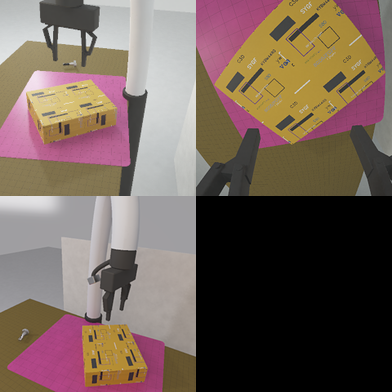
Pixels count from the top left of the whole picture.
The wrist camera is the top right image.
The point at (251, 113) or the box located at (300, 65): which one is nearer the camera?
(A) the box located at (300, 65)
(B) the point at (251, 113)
A
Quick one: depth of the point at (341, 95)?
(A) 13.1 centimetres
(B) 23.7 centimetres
B
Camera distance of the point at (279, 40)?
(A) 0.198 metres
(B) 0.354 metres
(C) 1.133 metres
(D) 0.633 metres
A
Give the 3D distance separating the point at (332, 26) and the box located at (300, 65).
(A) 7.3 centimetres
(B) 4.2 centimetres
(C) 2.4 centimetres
A
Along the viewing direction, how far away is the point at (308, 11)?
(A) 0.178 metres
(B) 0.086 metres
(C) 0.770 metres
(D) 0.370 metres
A
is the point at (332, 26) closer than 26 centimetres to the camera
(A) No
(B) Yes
B
